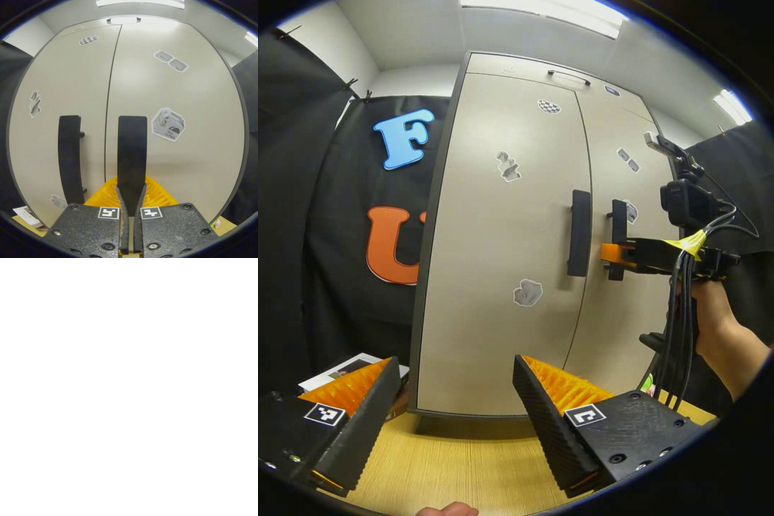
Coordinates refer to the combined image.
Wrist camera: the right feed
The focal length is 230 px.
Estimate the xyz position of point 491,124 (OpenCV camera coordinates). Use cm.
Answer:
(-2.6, -25.3, 32.2)

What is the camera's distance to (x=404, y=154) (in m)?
0.69

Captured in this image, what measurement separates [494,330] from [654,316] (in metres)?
0.31

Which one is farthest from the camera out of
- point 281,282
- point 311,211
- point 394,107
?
point 394,107

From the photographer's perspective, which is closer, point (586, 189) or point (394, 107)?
point (586, 189)

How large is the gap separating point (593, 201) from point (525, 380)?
31.9 centimetres

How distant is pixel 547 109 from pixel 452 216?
301 mm

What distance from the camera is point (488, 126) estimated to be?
1.053 feet

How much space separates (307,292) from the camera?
516 millimetres

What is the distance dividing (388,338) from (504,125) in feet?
2.50

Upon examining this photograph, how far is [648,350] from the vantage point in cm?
37.8

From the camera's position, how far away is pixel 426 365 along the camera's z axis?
11.62 inches

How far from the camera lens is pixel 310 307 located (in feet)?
1.71

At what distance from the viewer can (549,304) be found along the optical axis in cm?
33.8

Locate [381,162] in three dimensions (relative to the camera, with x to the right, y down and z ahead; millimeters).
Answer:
(-467, -404, 663)

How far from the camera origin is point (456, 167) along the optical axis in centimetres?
30.8

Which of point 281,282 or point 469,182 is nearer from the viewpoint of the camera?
point 469,182
